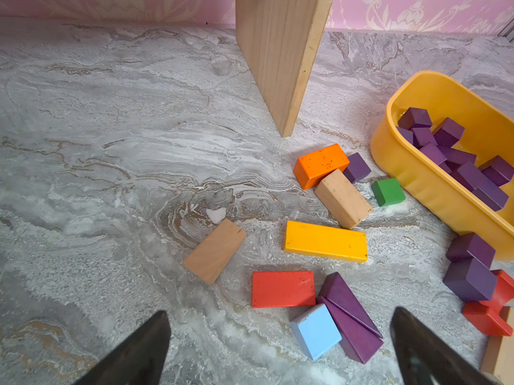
1. Rotate this picture by 180°. Which side is the small cube at pixel <316, 330> on relative to the purple brick at pixel <470, 279>, left or right?
right
2. From the camera's view, does putting your hand on the right side of the orange block at pixel <314, 166> and pushing move the orange block at pixel <314, 166> toward the purple brick at pixel <470, 279>?
no
